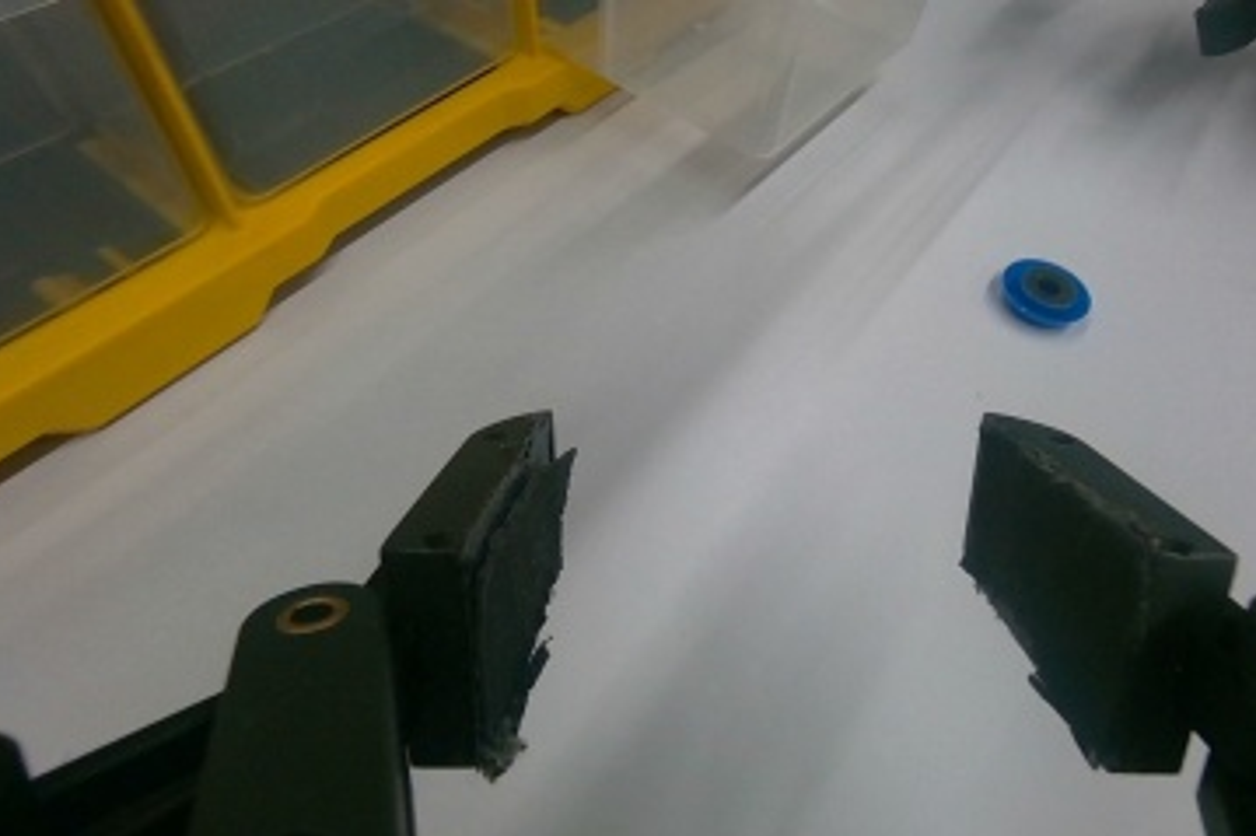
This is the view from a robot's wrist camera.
<question>Would the yellow organiser @ (190, 131) have to move leftward in the picture to reach its centre?</question>
<answer>no</answer>
<question>To drag the yellow organiser @ (190, 131) away from the centre of the photo, which way should it be pulled, right or left?</question>
<answer>left</answer>
